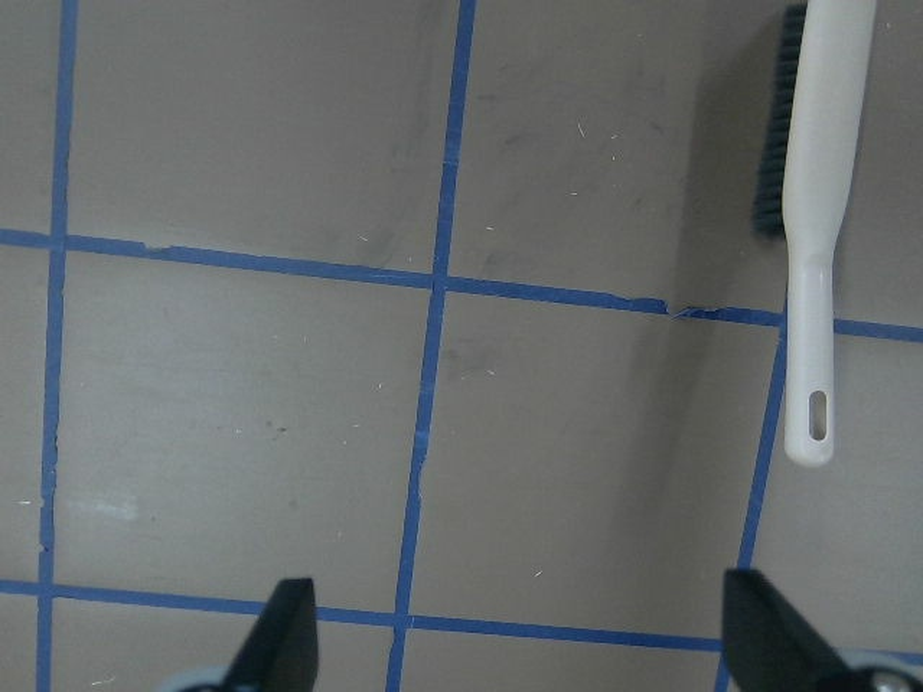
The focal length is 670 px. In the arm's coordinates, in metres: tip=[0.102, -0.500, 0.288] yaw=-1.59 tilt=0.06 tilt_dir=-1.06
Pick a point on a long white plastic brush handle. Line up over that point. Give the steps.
Long white plastic brush handle: pixel (838, 25)
Going straight down, the gripper lands at: (464, 402)
Offset right in the image ≈ 0.209 m
Offset up in the image ≈ 0.217 m
Image right, in the arm's axes = (cos(yaw), sin(yaw)) = (cos(-1.59), sin(-1.59)) = (-0.019, -1.000)
Image up, in the arm's axes = (-sin(yaw), cos(yaw)) = (1.000, -0.019)
Move = offset right × image right + offset up × image up = 0.209 × (-0.019, -1.000) + 0.217 × (1.000, -0.019) = (0.213, -0.213) m
Goal = tip + move = (0.102, -0.500) + (0.213, -0.213) = (0.315, -0.713) m
Distance to move = √(0.213² + (-0.213)²) = 0.301 m
Lined up before moving (within 0.02 m)? 0.301 ≥ 0.02, so no
